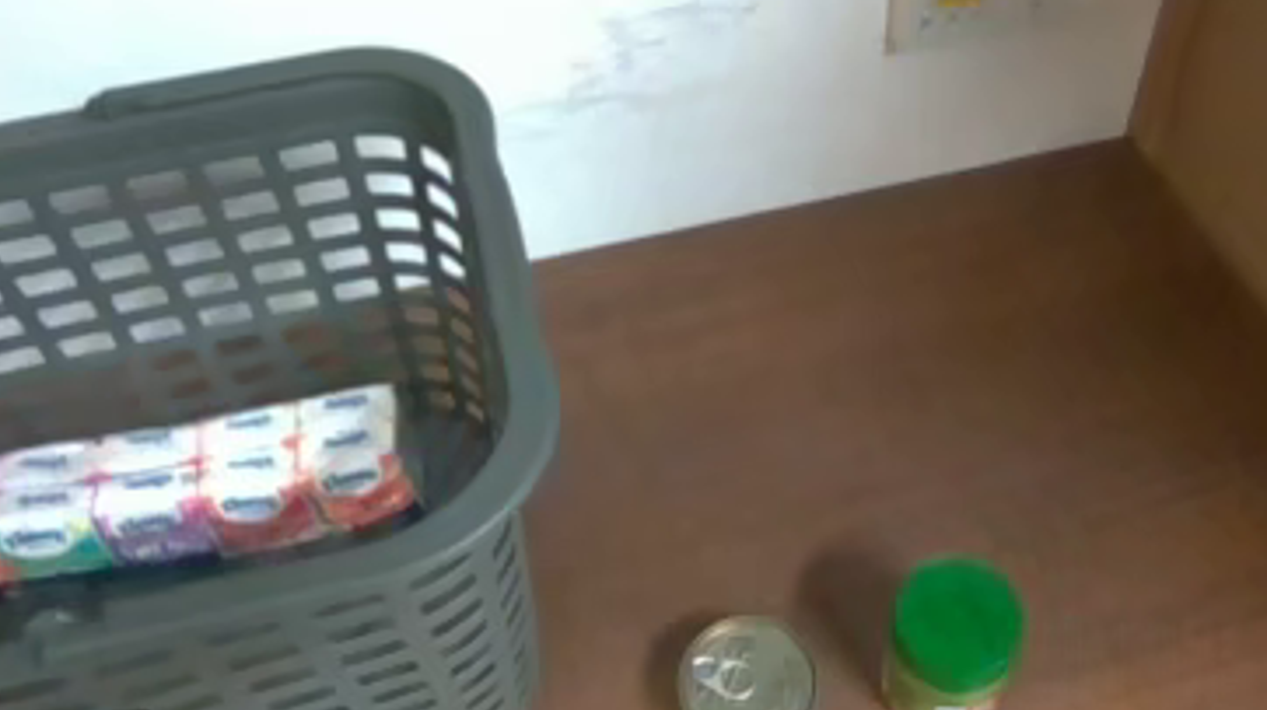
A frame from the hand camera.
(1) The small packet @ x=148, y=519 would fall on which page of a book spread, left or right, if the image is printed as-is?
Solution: left
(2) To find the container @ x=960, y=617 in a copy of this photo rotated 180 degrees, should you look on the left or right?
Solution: left
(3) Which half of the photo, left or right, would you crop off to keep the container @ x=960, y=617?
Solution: left
